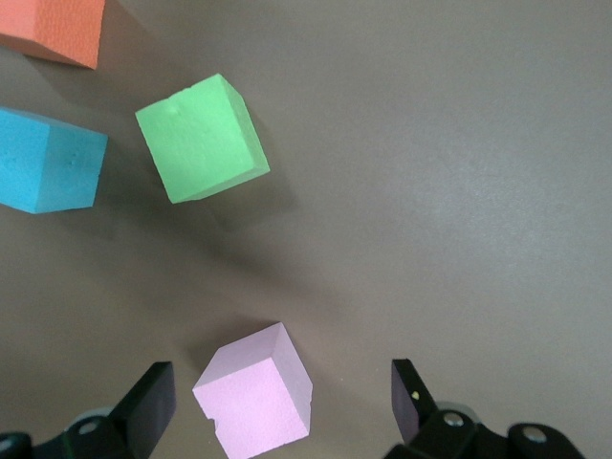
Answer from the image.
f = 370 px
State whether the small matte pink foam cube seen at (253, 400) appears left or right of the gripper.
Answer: left
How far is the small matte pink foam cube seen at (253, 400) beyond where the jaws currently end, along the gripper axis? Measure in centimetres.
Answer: 6.8
